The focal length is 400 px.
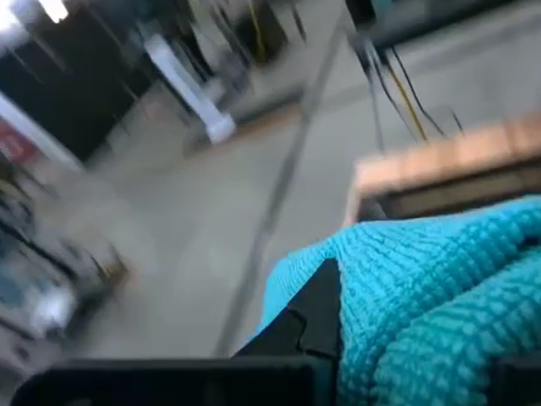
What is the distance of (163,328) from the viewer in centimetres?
228.1

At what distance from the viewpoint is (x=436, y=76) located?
94.99 inches

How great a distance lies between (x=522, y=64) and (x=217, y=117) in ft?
8.579

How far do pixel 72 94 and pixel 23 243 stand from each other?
2.476 meters

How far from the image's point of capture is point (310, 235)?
2.102m

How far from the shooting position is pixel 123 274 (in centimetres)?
298.8

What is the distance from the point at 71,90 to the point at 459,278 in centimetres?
538.6

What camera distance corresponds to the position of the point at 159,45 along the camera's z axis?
3506mm

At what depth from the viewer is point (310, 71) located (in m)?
3.771

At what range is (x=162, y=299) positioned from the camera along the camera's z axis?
8.167ft

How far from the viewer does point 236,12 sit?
4.237 metres

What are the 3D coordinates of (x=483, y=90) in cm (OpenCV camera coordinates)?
(116.5, -61.5, 205.1)

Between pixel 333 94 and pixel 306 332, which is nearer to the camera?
pixel 306 332

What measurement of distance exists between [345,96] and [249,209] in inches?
45.57

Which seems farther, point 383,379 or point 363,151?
point 363,151

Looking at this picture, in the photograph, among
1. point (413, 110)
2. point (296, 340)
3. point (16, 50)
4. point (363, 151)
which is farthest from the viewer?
point (16, 50)

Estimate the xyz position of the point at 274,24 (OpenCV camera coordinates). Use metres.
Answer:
(0.058, -1.980, 4.417)

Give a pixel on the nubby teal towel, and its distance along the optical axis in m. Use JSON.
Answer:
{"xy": [502, 288], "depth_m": 0.066}
